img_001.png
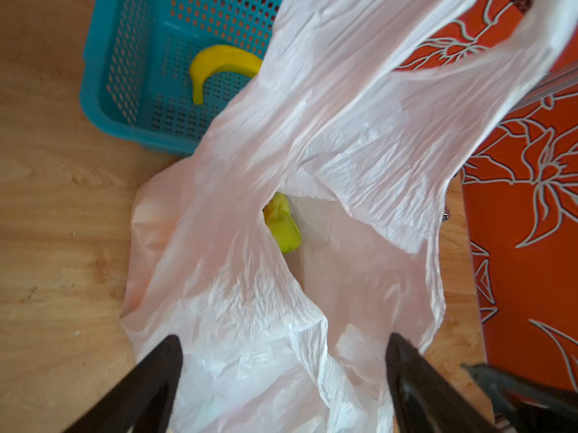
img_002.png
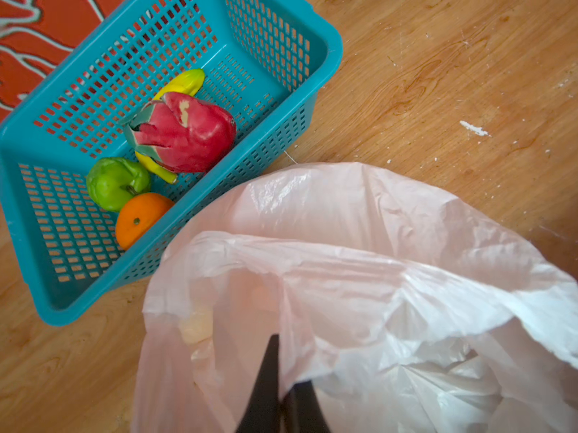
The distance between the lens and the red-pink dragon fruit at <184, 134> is 24.8 cm.
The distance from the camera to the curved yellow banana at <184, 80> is 32.7 cm.
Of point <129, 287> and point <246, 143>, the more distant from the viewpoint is point <129, 287>.
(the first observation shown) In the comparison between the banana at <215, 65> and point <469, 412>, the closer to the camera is point <469, 412>.
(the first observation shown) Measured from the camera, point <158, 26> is 34.1 cm away.
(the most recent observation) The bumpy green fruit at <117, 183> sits 28.2 cm from the camera.
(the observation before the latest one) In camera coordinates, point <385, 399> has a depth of 23.7 cm.
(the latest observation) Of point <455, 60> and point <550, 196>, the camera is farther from point <455, 60>.
